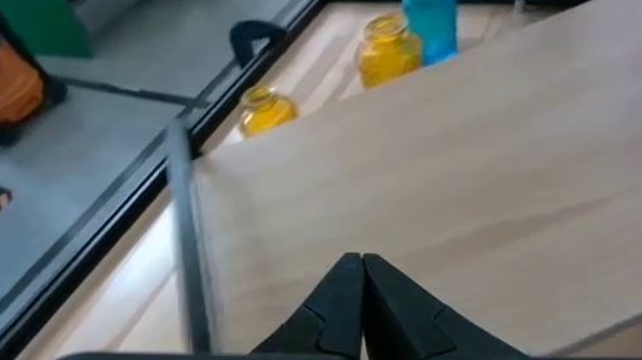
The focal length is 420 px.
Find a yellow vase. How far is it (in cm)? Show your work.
Pixel: (389, 56)
Opposite edges: (358, 59), (415, 35)
Size in pixels = √((415 - 358)² + (59 - 35)²) = 62 px
Actual size ≈ 6.4 cm
Depth = focal length · actual size / size in pixels = 420 · 6.4 / 62 = 43.4 cm
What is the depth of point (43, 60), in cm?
312.6
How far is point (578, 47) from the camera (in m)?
0.268
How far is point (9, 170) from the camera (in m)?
2.227
